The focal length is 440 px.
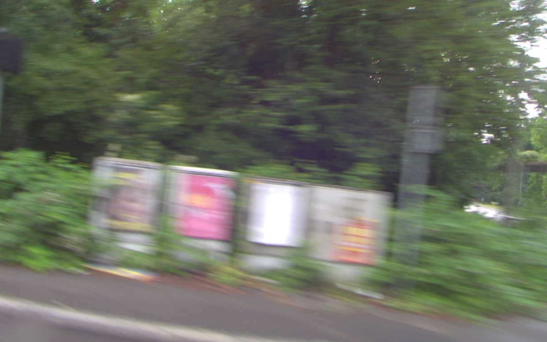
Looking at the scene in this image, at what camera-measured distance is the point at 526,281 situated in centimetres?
750

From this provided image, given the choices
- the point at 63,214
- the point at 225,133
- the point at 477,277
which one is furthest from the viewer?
the point at 225,133

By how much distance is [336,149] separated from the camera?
425 inches

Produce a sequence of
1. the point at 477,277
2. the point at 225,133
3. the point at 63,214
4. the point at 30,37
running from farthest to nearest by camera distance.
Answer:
the point at 225,133
the point at 30,37
the point at 477,277
the point at 63,214

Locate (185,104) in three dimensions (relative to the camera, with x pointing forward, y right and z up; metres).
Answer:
(12.32, -2.40, 1.75)

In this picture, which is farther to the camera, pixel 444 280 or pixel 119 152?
pixel 119 152

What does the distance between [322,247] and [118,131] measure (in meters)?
5.85

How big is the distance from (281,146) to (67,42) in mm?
7344

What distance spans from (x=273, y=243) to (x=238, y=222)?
2.02ft

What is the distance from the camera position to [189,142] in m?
10.2

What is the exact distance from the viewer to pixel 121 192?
6.10 meters

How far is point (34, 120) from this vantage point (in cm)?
887

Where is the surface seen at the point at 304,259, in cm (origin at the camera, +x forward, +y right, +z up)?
(621, 45, -120)

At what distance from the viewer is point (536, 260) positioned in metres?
7.76

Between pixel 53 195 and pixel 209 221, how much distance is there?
2.74m

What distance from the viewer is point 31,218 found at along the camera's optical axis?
580 centimetres

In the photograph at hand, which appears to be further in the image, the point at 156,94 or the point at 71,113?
the point at 156,94

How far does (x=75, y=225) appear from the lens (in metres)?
5.86

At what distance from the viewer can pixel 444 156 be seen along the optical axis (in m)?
24.0

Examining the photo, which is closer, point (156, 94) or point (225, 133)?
point (156, 94)

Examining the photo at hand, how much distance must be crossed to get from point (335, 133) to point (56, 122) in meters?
5.70

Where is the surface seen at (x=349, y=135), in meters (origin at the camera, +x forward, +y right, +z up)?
(11.29, 1.94, 0.86)

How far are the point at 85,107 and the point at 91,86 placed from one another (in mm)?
1115
